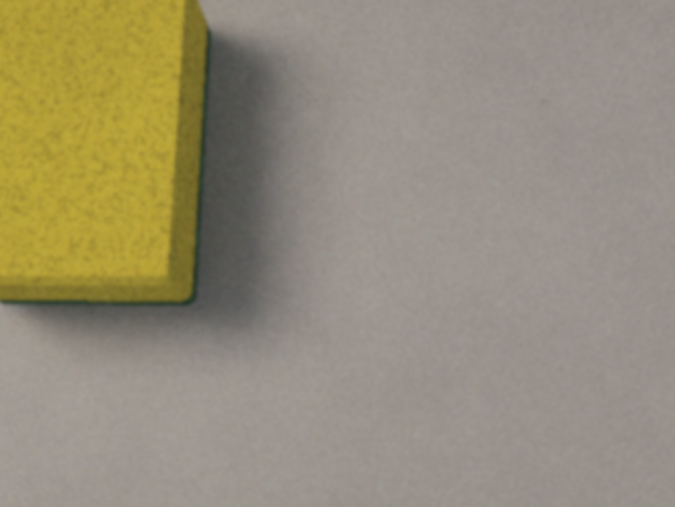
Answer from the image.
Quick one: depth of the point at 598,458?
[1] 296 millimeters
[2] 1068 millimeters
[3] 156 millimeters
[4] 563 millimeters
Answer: [1]
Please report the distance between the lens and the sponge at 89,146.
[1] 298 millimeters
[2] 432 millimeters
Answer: [1]
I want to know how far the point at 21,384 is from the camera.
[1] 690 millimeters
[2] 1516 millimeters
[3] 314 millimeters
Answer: [3]
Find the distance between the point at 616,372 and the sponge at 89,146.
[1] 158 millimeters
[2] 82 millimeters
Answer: [1]
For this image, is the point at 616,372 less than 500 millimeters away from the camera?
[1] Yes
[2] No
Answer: [1]
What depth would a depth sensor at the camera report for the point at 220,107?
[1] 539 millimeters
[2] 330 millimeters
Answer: [2]
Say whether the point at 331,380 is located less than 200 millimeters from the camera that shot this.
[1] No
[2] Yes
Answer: [1]
